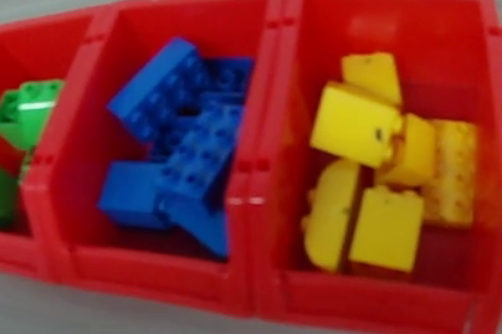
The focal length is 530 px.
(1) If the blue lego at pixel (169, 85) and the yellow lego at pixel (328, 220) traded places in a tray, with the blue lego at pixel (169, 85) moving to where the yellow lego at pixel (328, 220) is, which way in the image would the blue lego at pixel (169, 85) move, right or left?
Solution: right
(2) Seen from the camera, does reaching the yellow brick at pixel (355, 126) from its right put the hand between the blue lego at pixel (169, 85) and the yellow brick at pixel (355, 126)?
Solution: no
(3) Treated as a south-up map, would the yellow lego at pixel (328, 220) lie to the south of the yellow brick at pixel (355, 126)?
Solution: no
